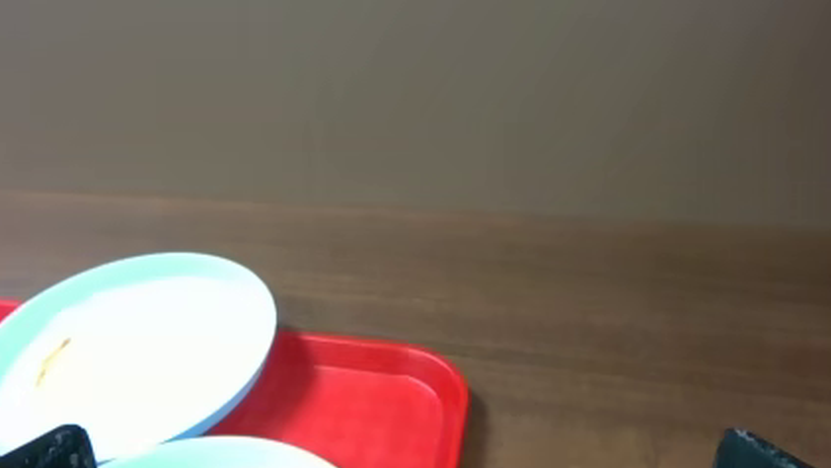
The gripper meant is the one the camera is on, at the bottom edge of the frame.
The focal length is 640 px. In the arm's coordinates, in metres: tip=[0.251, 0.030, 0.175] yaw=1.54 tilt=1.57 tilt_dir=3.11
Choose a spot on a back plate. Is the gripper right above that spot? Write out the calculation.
Back plate: pixel (125, 354)
Going straight down, the gripper lands: below the image
Error right in the image ≈ -0.187 m
Error up in the image ≈ 0.272 m
Image right, in the arm's axes = (cos(yaw), sin(yaw)) = (cos(1.54), sin(1.54)) = (0.031, 1.000)
Image up, in the arm's axes = (-sin(yaw), cos(yaw)) = (-1.000, 0.031)
Move = error right × image right + error up × image up = -0.187 × (0.031, 1.000) + 0.272 × (-1.000, 0.031) = (-0.278, -0.179) m
Goal = tip + move = (0.251, 0.030) + (-0.278, -0.179) = (-0.027, -0.149) m
Length of the move = √((-0.278)² + (-0.179)²) = 0.331 m
Lined up (within 0.02 m)? 0.331 ≥ 0.02, so no
